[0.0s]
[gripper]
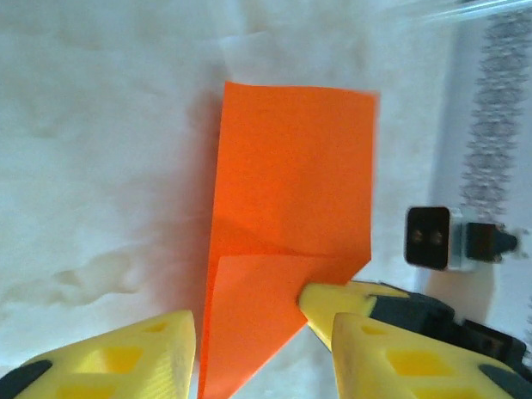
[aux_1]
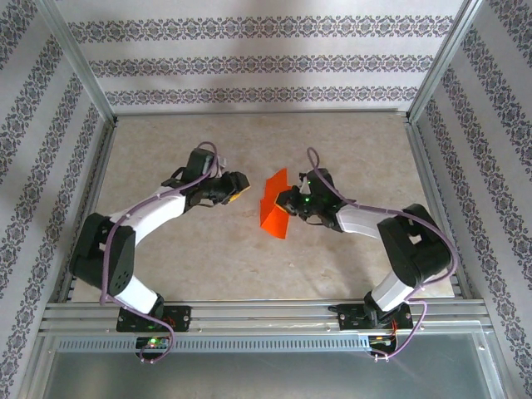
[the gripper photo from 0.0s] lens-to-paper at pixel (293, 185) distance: 0.206 m
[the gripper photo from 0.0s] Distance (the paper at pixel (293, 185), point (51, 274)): 0.136 m
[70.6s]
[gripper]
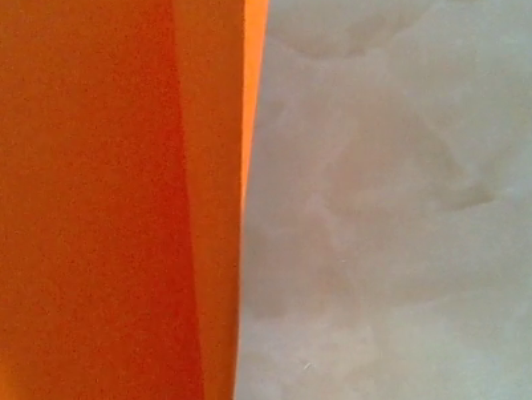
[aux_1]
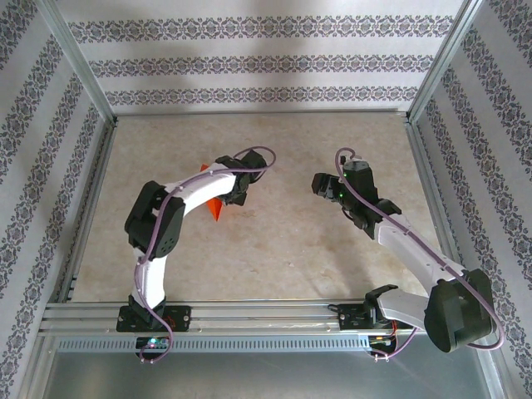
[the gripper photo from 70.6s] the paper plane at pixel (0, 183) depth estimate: 0.142 m
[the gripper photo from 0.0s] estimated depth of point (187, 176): 0.213 m
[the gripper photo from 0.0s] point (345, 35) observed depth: 0.333 m
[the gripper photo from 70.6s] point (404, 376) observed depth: 0.130 m
